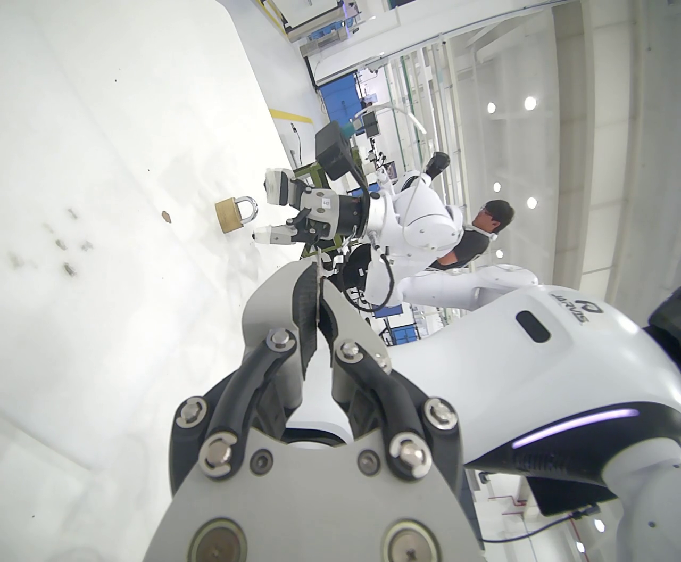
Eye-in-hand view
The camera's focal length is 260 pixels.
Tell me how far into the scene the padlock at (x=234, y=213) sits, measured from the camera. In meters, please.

0.369 m

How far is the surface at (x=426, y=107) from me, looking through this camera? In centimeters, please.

480.1 cm

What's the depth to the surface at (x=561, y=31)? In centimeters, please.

279.3 cm

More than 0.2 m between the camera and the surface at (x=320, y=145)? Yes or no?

yes

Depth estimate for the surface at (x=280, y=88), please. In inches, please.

129.0 in

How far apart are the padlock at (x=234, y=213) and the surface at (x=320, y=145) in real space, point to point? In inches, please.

6.5 in

